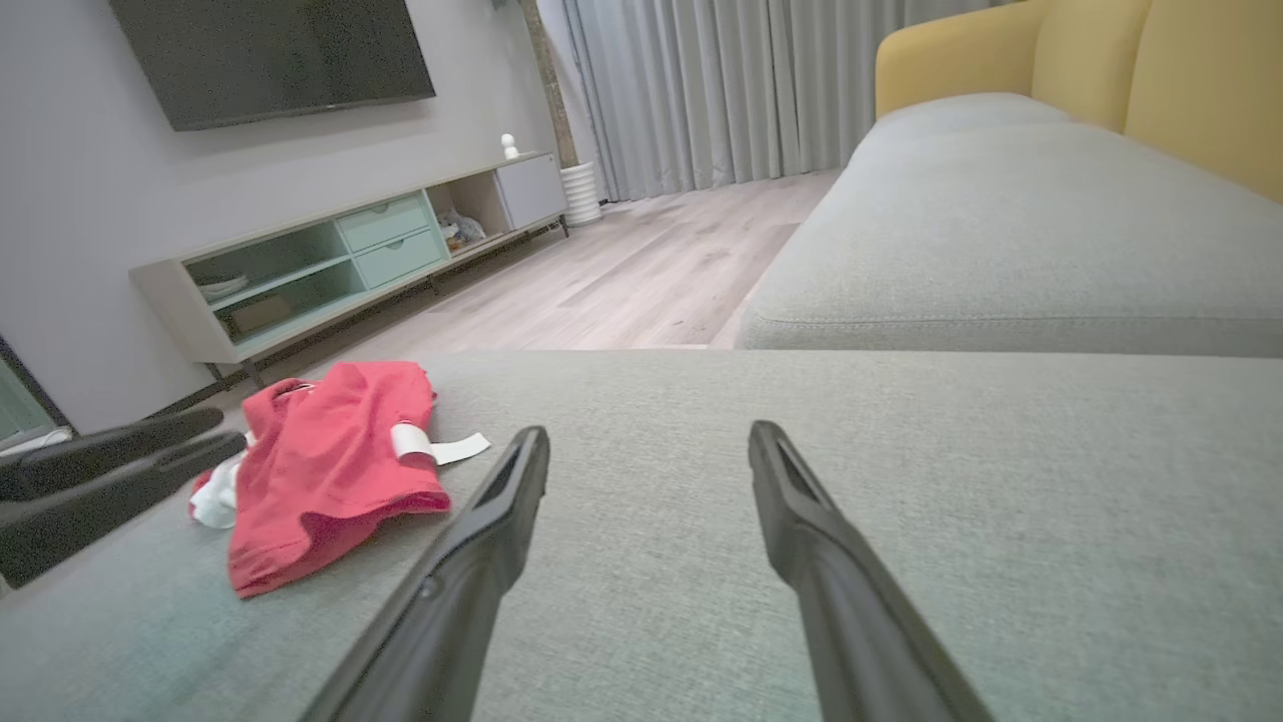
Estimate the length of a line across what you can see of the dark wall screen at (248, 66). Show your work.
True span ≈ 117.6 cm
Edges: (140, 66), (426, 66)
Span in pixels = 426 - 140 = 286 px
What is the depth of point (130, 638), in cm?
25.0
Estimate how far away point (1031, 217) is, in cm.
51.6
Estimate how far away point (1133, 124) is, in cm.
101.4
